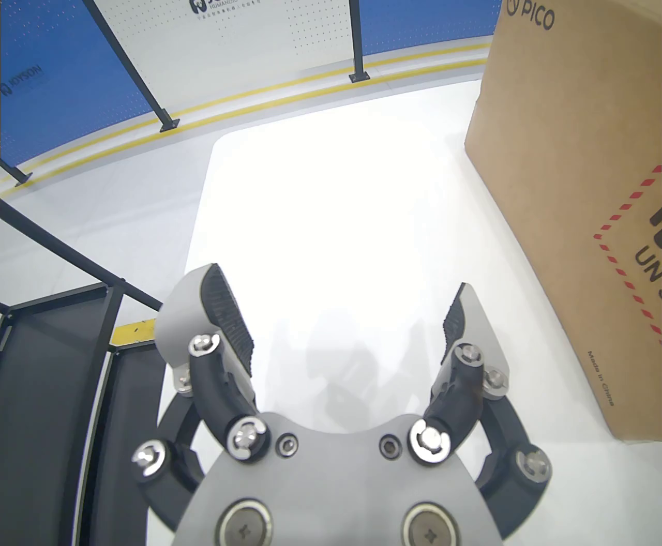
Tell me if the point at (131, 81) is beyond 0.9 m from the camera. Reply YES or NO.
YES
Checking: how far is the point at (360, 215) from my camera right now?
0.26 m
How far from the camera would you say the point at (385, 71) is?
1.75 m
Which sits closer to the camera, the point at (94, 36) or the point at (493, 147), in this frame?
the point at (493, 147)
